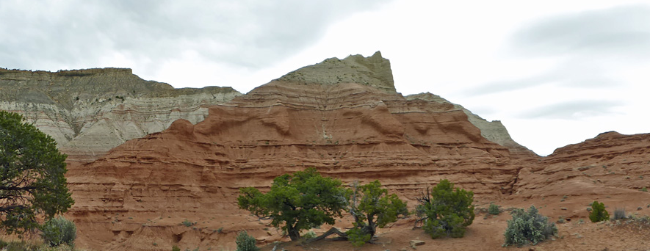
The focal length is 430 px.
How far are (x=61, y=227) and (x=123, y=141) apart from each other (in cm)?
2695

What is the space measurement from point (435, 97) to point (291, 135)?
24.2m

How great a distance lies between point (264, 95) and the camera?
55.8 metres

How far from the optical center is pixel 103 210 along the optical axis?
36958mm

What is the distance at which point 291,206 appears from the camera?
21.2 m

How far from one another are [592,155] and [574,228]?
89.8 ft

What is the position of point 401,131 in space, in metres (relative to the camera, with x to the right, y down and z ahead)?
(8.96, 0.65, 50.80)

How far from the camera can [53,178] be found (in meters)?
16.1

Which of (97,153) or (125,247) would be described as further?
(97,153)

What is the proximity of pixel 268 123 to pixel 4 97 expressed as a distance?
35392 millimetres

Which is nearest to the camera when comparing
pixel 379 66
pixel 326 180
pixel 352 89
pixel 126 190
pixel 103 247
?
pixel 326 180

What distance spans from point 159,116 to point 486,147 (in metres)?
40.2

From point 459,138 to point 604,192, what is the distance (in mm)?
22032

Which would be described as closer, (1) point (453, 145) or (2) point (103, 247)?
(2) point (103, 247)

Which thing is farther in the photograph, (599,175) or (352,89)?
(352,89)

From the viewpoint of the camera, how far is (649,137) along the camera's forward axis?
39.1 m

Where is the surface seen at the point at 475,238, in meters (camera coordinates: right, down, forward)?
(6.47, 4.85, 18.64)

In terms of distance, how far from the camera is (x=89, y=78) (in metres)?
65.3

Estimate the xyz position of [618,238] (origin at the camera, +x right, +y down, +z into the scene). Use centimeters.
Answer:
(1023, 394, 1527)

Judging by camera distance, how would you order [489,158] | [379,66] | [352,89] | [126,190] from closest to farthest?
1. [126,190]
2. [489,158]
3. [352,89]
4. [379,66]

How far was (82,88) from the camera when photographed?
2465 inches

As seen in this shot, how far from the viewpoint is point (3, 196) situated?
1572 centimetres

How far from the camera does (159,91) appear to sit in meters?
61.9
